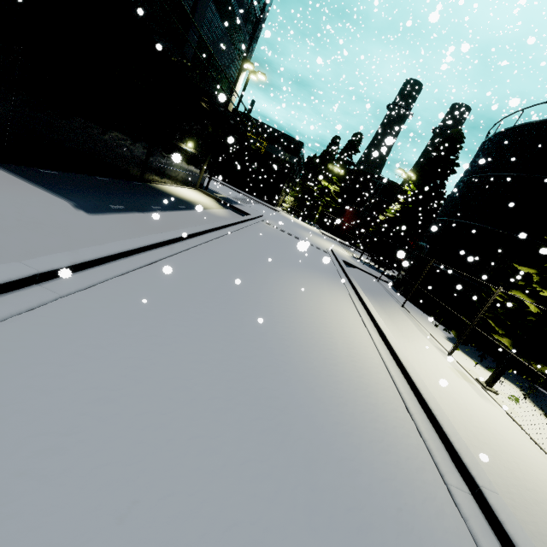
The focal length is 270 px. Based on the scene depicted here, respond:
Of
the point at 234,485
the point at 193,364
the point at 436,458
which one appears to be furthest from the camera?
the point at 436,458

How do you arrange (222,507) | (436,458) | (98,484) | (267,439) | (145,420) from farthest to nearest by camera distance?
(436,458) > (267,439) > (145,420) > (222,507) > (98,484)

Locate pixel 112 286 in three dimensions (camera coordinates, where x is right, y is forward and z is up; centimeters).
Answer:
(-295, 500, -24)

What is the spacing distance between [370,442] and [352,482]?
3.23 feet

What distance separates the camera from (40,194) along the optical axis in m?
7.09

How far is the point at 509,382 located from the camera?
441 inches

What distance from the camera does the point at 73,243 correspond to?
20.5 ft

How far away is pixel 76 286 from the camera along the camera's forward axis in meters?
4.43

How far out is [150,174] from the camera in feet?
50.0

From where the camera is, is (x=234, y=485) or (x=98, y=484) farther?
(x=234, y=485)

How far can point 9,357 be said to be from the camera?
117 inches

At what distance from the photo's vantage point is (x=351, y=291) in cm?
1359

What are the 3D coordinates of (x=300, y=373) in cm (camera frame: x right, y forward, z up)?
(51, 519, -191)

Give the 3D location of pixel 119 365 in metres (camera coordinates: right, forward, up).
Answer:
(-1.99, 3.52, -1.18)

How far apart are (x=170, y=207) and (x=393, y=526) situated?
13.1 metres

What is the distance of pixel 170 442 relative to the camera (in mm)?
2916

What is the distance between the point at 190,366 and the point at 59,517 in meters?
2.10

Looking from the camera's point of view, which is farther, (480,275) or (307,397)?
(480,275)

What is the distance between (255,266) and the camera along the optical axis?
1036 cm

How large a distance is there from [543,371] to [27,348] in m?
15.2

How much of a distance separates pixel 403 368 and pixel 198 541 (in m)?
6.35

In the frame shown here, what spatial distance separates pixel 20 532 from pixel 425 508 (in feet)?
14.3

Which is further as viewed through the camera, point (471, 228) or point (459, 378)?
point (471, 228)
